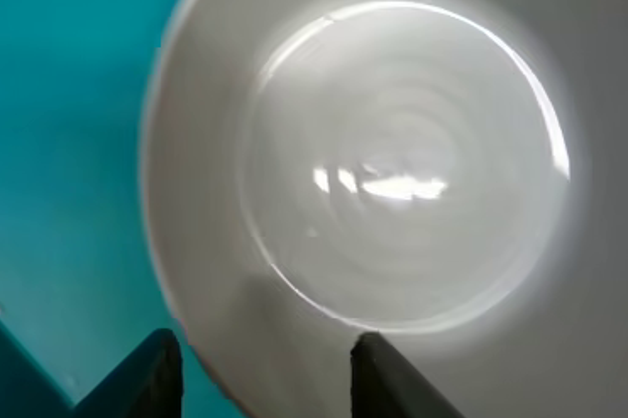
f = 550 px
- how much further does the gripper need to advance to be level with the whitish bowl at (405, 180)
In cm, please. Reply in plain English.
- About 4.5 cm.
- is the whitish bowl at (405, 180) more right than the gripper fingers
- Yes.
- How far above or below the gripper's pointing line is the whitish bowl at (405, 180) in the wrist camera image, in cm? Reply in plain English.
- Nudge it 1.2 cm up.
